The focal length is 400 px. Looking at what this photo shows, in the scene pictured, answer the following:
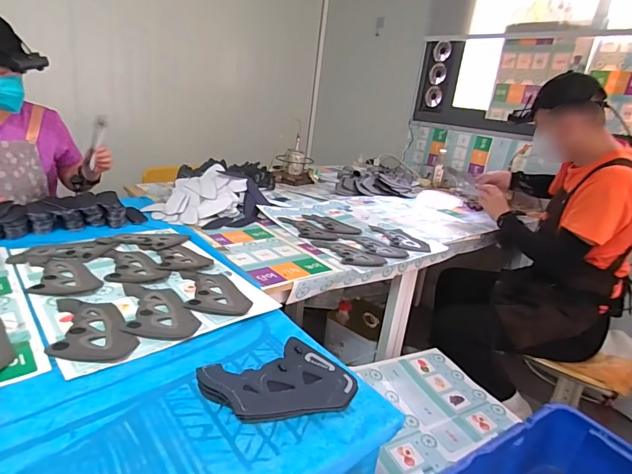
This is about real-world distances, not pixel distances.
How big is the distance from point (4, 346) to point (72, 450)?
248 mm

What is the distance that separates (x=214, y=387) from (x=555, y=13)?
2.299 meters

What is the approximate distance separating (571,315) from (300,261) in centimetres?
97.7

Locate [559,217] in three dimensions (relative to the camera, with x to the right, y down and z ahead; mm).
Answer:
(793, -64, 1351)

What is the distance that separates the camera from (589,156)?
1.348 metres

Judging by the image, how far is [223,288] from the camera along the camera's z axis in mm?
855

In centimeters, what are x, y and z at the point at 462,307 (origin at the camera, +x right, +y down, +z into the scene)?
(60.8, 29.3, 171.9)

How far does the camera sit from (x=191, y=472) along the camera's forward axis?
461 millimetres

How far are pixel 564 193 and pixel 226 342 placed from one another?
3.978 feet

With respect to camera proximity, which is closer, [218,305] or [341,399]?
[341,399]

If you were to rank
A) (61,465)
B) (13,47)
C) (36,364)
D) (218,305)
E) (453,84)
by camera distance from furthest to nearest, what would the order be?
(453,84) → (13,47) → (218,305) → (36,364) → (61,465)

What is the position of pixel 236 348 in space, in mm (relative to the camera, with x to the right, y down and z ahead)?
(-135, 189, 683)

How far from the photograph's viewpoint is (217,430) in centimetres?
51.9

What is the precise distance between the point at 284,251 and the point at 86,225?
552mm

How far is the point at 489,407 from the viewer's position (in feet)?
3.962

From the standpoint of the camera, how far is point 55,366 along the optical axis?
0.581 metres

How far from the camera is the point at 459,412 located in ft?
3.866

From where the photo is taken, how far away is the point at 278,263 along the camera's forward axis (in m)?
1.033

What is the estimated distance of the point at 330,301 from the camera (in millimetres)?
2310

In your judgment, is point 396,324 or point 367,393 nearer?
point 367,393

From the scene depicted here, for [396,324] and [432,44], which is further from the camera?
[432,44]

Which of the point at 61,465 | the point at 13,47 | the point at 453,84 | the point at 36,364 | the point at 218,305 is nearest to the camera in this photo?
the point at 61,465

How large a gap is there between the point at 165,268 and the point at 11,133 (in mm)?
823
